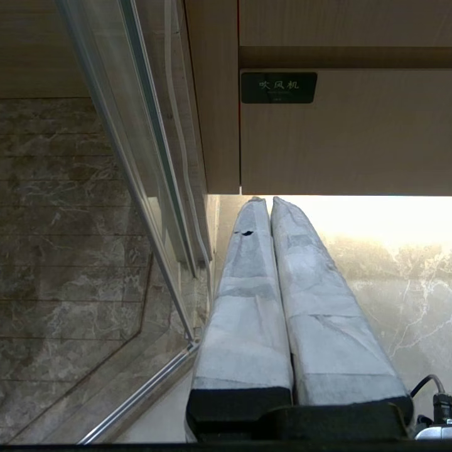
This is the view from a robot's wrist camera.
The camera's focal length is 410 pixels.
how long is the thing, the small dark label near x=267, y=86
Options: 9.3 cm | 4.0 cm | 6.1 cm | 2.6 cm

9.3 cm

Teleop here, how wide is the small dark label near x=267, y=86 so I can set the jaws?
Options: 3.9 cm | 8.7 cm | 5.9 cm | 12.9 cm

3.9 cm

